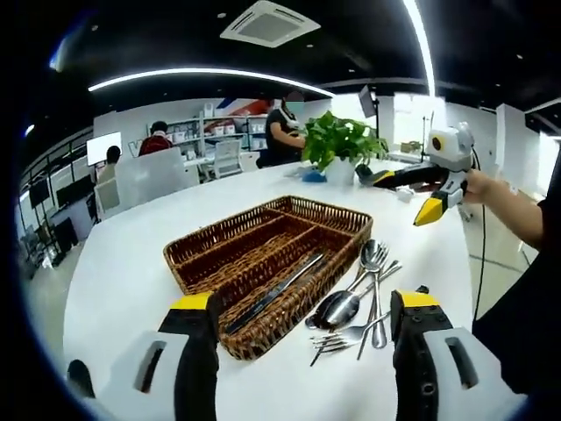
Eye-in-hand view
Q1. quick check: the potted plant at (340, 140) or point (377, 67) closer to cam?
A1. potted plant at (340, 140)

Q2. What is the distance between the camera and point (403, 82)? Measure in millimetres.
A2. 2841

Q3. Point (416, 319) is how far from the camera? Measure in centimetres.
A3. 6.8

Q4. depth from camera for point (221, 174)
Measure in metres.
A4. 2.274

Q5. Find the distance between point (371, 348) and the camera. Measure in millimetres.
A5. 162

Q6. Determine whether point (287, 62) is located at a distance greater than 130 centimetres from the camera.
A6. Yes

